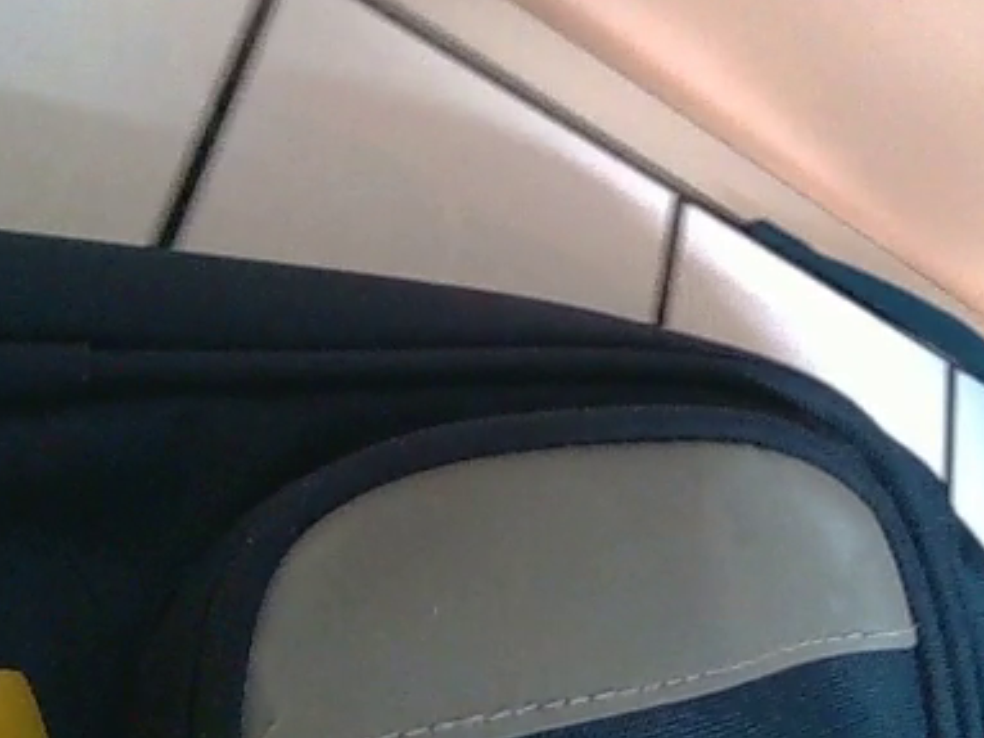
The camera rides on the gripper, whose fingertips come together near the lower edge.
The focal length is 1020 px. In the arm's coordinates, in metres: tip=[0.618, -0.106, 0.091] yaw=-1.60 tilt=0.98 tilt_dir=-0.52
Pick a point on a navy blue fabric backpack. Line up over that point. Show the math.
Navy blue fabric backpack: at (525, 726)
Spot straight below the gripper: (376, 729)
Offset right in the picture: about 0.020 m
Offset up in the picture: about 0.001 m
Picture right, in the arm's axes = (cos(yaw), sin(yaw)) = (cos(-1.60), sin(-1.60)) = (-0.029, -1.000)
Picture up, in the arm's axes = (-sin(yaw), cos(yaw)) = (1.000, -0.029)
Move = offset right * picture right + offset up * picture up = 0.020 * (-0.029, -1.000) + 0.001 * (1.000, -0.029) = (0.000, -0.020) m
Target = tip + move = (0.618, -0.106) + (0.000, -0.020) = (0.618, -0.126) m
Length of the move = sqrt(0.000^2 + (-0.020)^2) = 0.02000 m
Already lined up (within 0.02 m)? 0.02000 >= 0.02, so no
